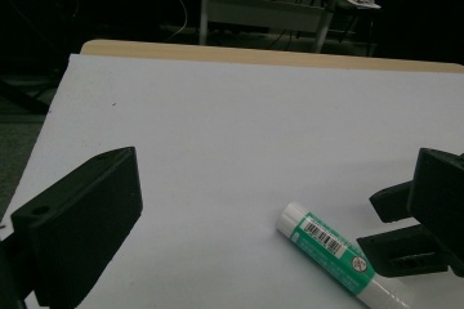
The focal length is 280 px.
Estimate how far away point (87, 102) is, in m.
0.28
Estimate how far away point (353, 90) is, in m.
0.41
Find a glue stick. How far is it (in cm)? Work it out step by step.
Pixel: (382, 292)
Endpoints: (333, 276), (355, 248)
Apparent size = sqrt((355 - 333)^2 + (276 - 248)^2) = 36 px
Actual size: about 2.4 cm
Distance = focal length * actual size / apparent size = 280 * 2.4 / 36 = 18.7 cm
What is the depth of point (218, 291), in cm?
17.8
